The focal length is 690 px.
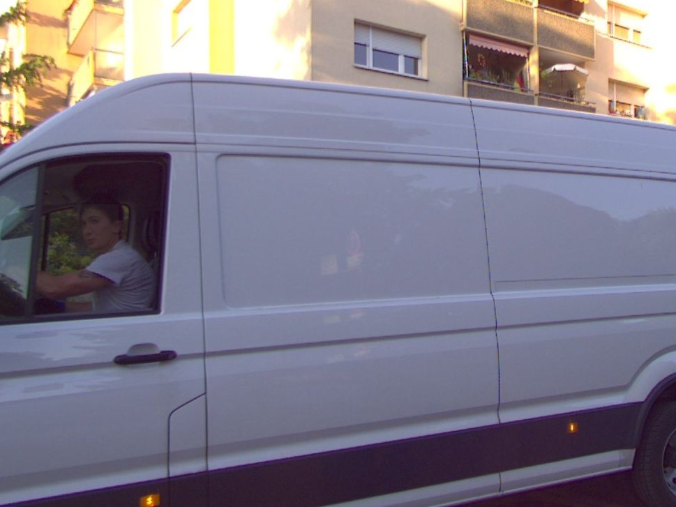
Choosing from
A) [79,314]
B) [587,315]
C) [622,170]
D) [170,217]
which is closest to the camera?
[79,314]

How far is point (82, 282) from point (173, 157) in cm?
69

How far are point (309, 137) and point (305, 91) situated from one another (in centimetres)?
24

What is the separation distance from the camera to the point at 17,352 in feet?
9.60

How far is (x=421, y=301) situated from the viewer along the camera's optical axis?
361 cm

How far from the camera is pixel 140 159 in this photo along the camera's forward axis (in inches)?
131

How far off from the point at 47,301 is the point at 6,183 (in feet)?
1.72

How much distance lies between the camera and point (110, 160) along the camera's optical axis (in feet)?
10.9

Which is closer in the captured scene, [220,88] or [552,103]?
[220,88]

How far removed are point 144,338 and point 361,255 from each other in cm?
111

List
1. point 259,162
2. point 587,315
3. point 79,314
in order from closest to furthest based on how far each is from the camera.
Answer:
point 79,314 → point 259,162 → point 587,315

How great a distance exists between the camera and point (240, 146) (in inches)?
135

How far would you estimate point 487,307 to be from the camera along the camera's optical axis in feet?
12.3

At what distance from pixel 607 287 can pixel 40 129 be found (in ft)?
10.3

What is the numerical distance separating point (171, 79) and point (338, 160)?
887mm

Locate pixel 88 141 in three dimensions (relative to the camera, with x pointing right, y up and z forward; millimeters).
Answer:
(-1077, 470, 3159)

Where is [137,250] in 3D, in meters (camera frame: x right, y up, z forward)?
(-0.97, 0.02, 3.51)

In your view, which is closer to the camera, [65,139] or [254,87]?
[65,139]

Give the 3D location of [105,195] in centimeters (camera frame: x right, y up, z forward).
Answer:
(-108, 26, 340)

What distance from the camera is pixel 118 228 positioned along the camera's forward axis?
3476 mm

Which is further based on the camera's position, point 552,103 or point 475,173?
point 552,103

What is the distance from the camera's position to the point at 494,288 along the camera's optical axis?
378cm

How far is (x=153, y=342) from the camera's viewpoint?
3.12m
